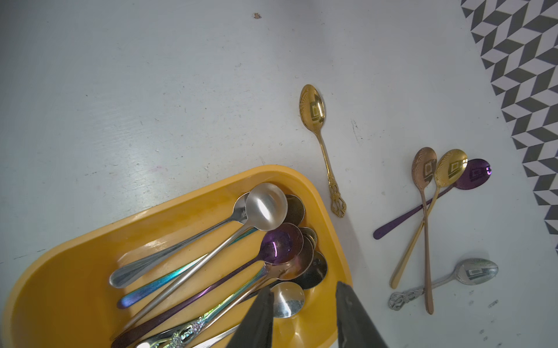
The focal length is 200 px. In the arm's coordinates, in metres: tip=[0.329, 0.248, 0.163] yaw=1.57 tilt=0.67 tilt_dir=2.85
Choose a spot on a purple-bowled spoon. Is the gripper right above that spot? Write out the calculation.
Purple-bowled spoon: at (279, 244)
Spot straight below the gripper: (268, 252)
Error right in the picture ~ 0.011 m
Error up in the picture ~ 0.008 m
Picture right, in the arm's axes = (cos(yaw), sin(yaw)) = (cos(1.57), sin(1.57)) = (0.001, 1.000)
Picture up, in the arm's axes = (-sin(yaw), cos(yaw)) = (-1.000, 0.001)
Move = error right * picture right + error up * picture up = 0.011 * (0.001, 1.000) + 0.008 * (-1.000, 0.001) = (-0.008, 0.011) m
Target = tip + move = (0.329, 0.248) + (-0.008, 0.011) = (0.321, 0.259) m
Length of the move = sqrt((-0.008)**2 + 0.011**2) = 0.014 m
Lined up (within 0.02 m)? 0.014 < 0.02, so yes
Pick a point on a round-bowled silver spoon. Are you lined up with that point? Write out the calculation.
Round-bowled silver spoon: at (266, 206)
Spot straight below the gripper: (268, 252)
Error right in the picture ~ -0.005 m
Error up in the picture ~ 0.044 m
Picture right, in the arm's axes = (cos(yaw), sin(yaw)) = (cos(1.57), sin(1.57)) = (0.001, 1.000)
Picture up, in the arm's axes = (-sin(yaw), cos(yaw)) = (-1.000, 0.001)
Move = error right * picture right + error up * picture up = -0.005 * (0.001, 1.000) + 0.044 * (-1.000, 0.001) = (-0.044, -0.005) m
Target = tip + move = (0.329, 0.248) + (-0.044, -0.005) = (0.285, 0.243) m
Length of the move = sqrt((-0.044)**2 + (-0.005)**2) = 0.044 m
Lined up (within 0.02 m)? 0.044 >= 0.02, so no
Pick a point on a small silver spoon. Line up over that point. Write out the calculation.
Small silver spoon: at (288, 298)
Spot straight below the gripper: (268, 252)
Error right in the picture ~ 0.025 m
Error up in the picture ~ -0.048 m
Picture right, in the arm's axes = (cos(yaw), sin(yaw)) = (cos(1.57), sin(1.57)) = (0.001, 1.000)
Picture up, in the arm's axes = (-sin(yaw), cos(yaw)) = (-1.000, 0.001)
Move = error right * picture right + error up * picture up = 0.025 * (0.001, 1.000) + (-0.048) * (-1.000, 0.001) = (0.048, 0.025) m
Target = tip + move = (0.329, 0.248) + (0.048, 0.025) = (0.377, 0.273) m
Length of the move = sqrt(0.048**2 + 0.025**2) = 0.054 m
Lined up to begin with (within 0.02 m)? 0.054 >= 0.02, so no
